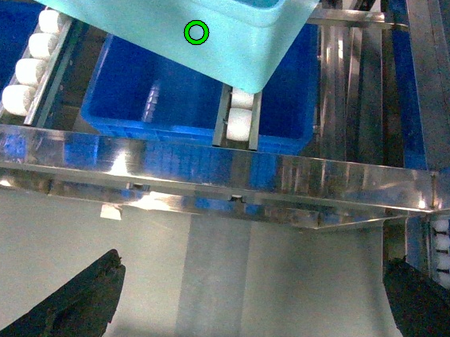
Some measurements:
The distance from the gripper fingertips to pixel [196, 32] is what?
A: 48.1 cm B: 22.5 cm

B

